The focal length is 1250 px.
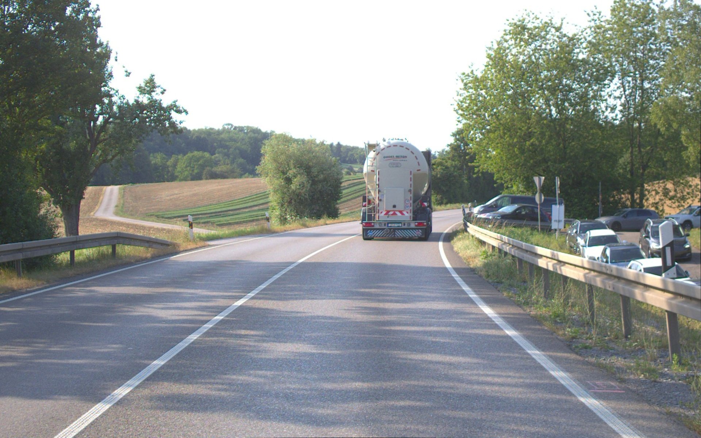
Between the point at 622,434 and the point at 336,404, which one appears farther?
the point at 336,404

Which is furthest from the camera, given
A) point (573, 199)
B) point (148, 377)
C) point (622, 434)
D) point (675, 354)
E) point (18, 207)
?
point (573, 199)

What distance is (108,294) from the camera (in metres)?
19.8

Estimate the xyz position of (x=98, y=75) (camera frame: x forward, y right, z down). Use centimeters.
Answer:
(3131, -625, -346)

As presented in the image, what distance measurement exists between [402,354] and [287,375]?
5.69 feet

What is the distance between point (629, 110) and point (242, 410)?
71091 millimetres

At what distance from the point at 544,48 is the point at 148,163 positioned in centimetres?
3060

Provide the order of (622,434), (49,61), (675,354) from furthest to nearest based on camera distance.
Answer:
(49,61)
(675,354)
(622,434)

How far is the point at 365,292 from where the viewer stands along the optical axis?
19899 mm

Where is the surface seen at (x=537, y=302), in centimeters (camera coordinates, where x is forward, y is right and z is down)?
(1833, 278, 127)

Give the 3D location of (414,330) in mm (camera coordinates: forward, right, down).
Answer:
(14357, 764, 1327)

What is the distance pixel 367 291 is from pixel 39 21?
42.5 ft

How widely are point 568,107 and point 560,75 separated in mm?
2093

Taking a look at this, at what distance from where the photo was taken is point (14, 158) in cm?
3031

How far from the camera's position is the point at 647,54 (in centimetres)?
7935

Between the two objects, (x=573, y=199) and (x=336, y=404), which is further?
(x=573, y=199)

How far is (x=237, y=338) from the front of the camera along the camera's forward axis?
13.6 meters

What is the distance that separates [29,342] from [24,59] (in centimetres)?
1637

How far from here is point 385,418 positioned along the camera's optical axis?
8.64 m

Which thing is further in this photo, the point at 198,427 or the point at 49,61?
the point at 49,61

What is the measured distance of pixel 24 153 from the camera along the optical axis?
31065 mm

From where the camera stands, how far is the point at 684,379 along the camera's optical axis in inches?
430

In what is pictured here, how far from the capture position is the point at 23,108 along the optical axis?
33.1 meters
